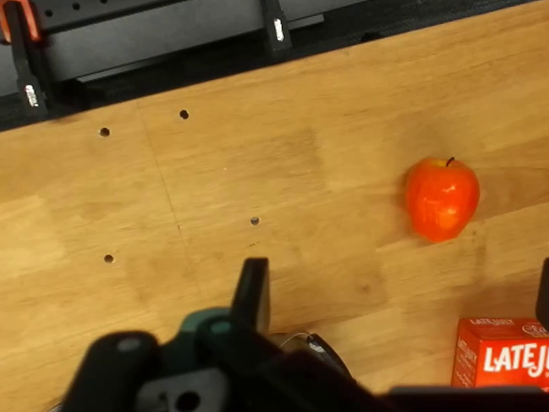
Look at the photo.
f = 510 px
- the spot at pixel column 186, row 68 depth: 53.5 cm
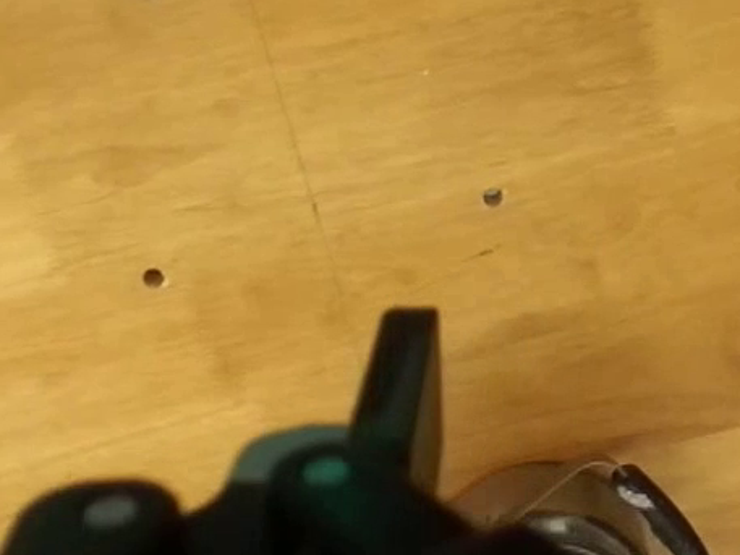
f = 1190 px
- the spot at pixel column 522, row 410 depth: 57.3 cm
